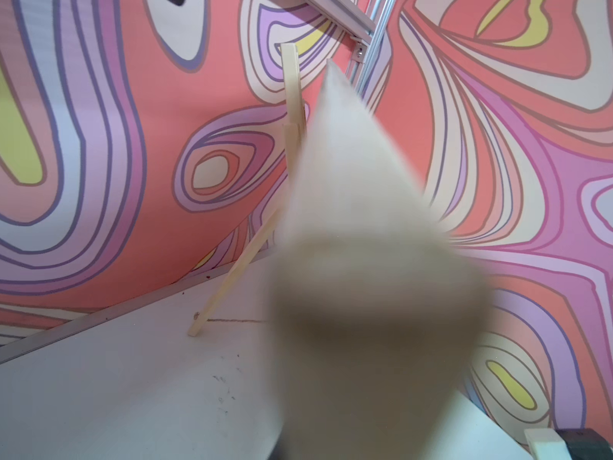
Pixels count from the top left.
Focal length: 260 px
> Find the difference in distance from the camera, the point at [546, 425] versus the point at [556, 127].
7.9 centimeters.
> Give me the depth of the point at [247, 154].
45.6 centimeters.
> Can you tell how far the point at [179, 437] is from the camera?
29.6 centimeters.
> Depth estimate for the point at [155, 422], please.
30.2 centimeters.
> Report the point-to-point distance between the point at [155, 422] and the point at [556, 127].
62.0 centimeters.
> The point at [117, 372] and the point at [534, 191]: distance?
61.2 centimeters.
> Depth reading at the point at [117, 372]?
33.0 centimeters.
